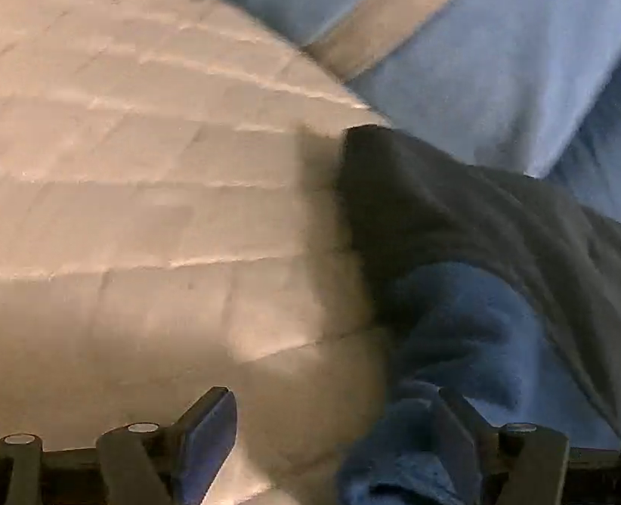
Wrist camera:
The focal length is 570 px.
(1) What's the distance from my viewpoint to the spot at (464, 345)?
Solution: Around 19.2 cm
(2) Checking: how far is the spot at (304, 220) from the spot at (217, 98)?
Solution: Around 8.1 cm
(3) Is the spot at (217, 98) less than 44 cm from the camera? Yes or no?
Solution: Yes
(4) How far is the spot at (613, 326) from where the picture was taken?
Solution: Around 27.4 cm
